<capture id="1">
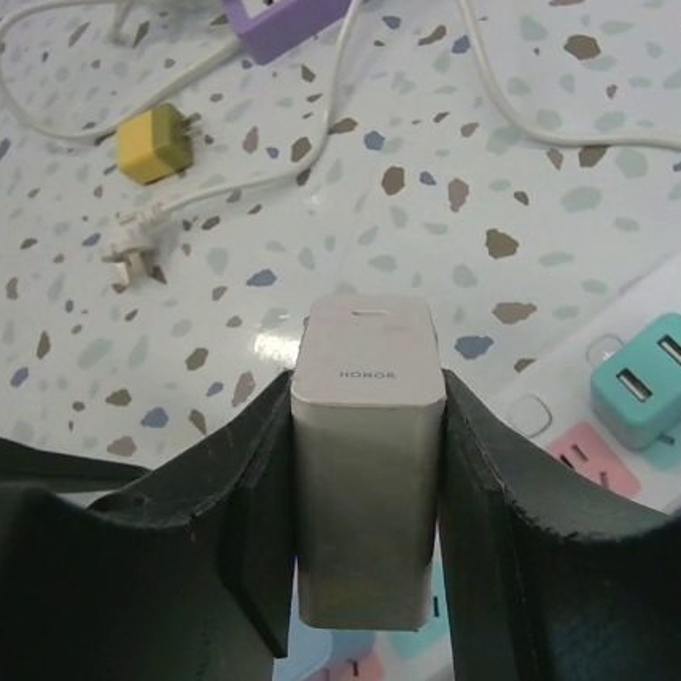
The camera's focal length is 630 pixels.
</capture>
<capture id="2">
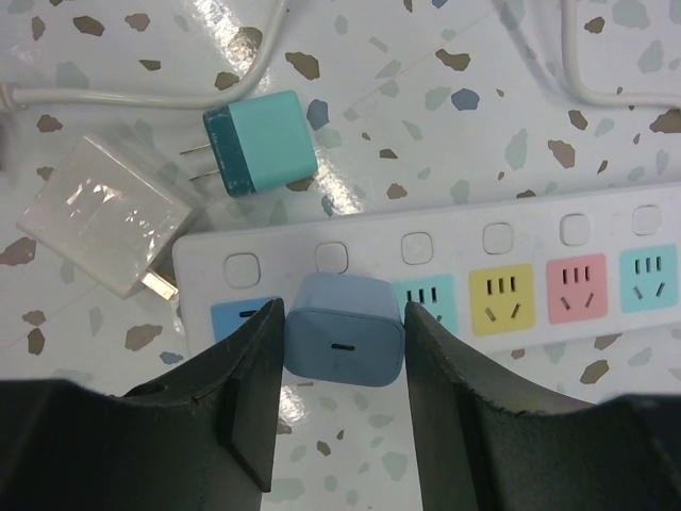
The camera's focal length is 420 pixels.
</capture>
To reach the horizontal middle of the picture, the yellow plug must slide left.
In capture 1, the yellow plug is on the left.
